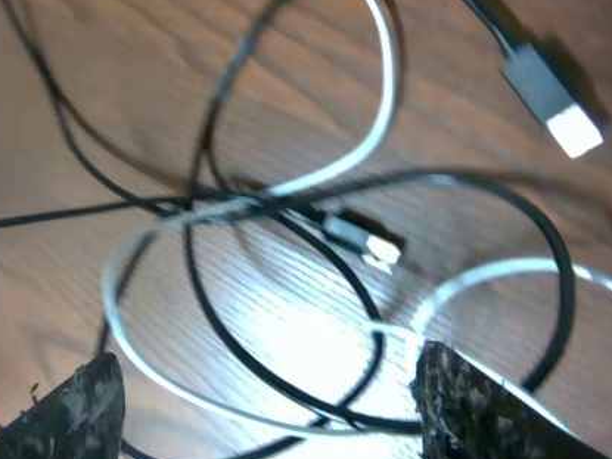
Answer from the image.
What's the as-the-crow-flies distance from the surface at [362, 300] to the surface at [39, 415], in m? Around 0.167 metres
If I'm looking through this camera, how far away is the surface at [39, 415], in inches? Around 2.6 inches
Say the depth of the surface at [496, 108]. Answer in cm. Around 18.7 centimetres
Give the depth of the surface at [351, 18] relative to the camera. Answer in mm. Around 203 millimetres
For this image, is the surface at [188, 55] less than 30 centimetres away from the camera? Yes
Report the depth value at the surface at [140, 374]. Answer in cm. Around 28.6 centimetres
